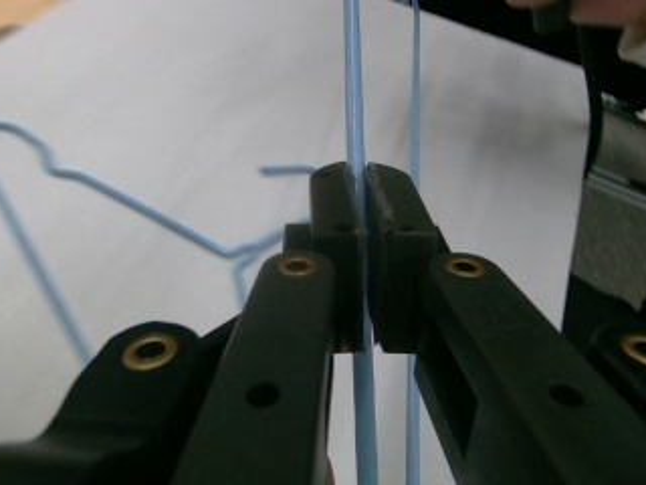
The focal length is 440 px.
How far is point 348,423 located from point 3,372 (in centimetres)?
19.0

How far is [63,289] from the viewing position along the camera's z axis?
267mm

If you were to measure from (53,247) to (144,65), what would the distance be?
186 millimetres

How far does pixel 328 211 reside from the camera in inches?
3.85

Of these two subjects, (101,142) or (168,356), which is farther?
(101,142)

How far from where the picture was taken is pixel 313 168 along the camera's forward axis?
0.342 m

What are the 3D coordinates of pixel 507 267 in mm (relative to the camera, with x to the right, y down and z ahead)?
(134, 18, 315)

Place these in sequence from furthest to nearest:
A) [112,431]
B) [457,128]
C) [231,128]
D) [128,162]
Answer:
[457,128] → [231,128] → [128,162] → [112,431]

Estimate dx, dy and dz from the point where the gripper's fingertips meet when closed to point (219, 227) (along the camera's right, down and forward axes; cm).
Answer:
(-7.8, -0.6, 19.6)

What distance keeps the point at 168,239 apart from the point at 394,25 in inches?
13.03

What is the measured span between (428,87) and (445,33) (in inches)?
3.78

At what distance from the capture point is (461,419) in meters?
0.070

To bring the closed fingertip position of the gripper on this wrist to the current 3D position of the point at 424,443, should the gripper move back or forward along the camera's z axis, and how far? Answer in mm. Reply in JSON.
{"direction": "forward", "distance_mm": 138}

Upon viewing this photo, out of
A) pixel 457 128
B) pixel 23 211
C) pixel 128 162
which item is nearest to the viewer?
pixel 23 211

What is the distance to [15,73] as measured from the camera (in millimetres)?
359

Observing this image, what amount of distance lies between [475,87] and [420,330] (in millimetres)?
394

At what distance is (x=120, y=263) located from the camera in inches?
11.06

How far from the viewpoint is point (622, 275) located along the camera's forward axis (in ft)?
3.812

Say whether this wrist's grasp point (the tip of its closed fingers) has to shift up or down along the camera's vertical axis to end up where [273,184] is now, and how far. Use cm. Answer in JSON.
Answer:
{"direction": "up", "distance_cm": 3.8}

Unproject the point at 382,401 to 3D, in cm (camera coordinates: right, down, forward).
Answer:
(3.5, 9.3, 25.5)

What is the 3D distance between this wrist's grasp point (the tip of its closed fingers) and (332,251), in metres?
0.021

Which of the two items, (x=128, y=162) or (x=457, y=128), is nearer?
(x=128, y=162)

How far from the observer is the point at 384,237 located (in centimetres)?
8.8

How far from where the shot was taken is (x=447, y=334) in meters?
0.070

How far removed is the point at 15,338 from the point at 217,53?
28.3 cm

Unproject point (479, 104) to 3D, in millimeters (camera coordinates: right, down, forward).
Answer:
(147, -130, 407)

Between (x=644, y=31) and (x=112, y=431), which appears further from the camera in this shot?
(x=644, y=31)
